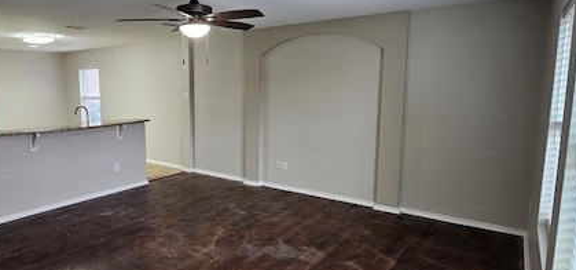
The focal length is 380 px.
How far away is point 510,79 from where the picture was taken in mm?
3992

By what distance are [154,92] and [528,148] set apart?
556 cm

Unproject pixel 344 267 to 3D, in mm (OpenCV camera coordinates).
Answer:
(440, 1094, 3226)

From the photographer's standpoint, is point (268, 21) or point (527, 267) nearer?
point (527, 267)

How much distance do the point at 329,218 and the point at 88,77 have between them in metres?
6.32

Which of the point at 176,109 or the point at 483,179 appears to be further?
the point at 176,109

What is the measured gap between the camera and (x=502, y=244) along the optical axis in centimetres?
388

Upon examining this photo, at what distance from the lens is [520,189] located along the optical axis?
408cm

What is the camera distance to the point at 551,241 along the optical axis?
210 cm

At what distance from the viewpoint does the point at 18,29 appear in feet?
15.5

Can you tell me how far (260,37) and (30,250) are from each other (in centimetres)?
382

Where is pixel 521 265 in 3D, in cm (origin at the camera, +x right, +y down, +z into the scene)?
(189, 107, 346)

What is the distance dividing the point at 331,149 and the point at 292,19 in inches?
68.4

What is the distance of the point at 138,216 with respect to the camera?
4.13m

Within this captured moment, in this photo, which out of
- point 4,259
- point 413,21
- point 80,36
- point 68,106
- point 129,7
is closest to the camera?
point 4,259

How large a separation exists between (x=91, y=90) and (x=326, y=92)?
219 inches

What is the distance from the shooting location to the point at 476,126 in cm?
420

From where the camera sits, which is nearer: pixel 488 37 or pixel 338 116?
pixel 488 37

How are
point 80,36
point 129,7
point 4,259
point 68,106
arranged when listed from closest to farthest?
point 4,259, point 129,7, point 80,36, point 68,106

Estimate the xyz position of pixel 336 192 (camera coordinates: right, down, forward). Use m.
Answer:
(0.60, 0.75, 5.14)

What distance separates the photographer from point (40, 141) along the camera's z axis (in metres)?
4.06

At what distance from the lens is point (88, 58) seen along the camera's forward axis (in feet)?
24.8

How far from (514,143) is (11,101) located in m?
8.66
